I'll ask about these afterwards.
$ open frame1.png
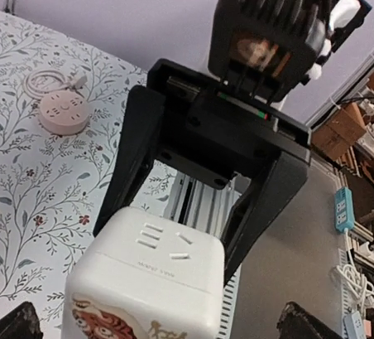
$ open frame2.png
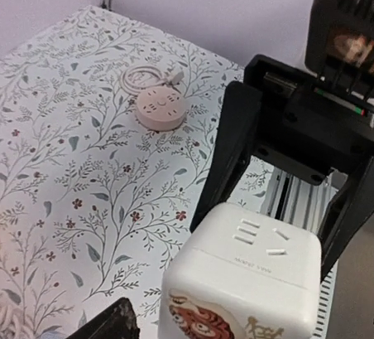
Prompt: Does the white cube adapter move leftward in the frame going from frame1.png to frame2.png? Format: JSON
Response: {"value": "no"}

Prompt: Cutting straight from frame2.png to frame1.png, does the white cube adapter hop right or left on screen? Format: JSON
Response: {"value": "left"}

